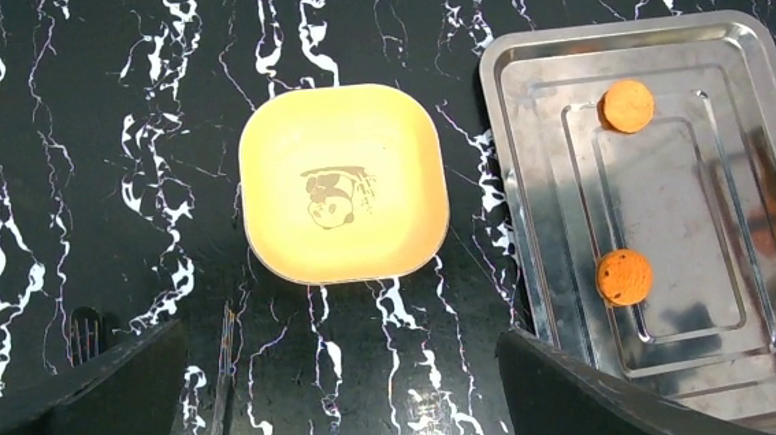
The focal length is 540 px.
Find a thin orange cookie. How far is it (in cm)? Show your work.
Position in the image: (626, 270)
Edge pixels: (624, 249), (624, 305)
Apparent size = 305 - 249 = 56 px
True size: about 4.4 cm
Depth = focal length * true size / apparent size = 540 * 4.4 / 56 = 42.4 cm
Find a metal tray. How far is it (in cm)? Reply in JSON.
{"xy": [686, 192], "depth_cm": 43.0}
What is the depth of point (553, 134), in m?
0.431
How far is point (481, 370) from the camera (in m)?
0.396
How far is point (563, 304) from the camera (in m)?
0.407
